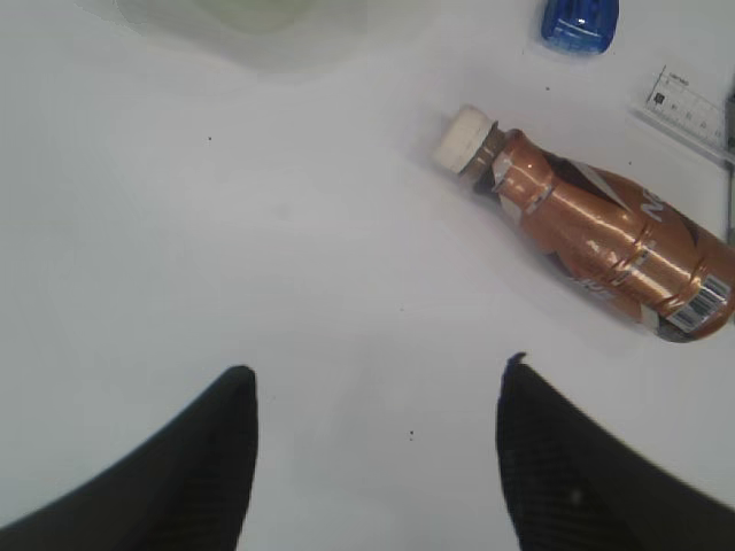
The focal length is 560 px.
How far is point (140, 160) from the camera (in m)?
0.29
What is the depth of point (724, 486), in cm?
32.8
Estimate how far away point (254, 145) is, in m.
0.30
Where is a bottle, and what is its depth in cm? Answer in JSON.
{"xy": [616, 240], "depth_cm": 26.3}
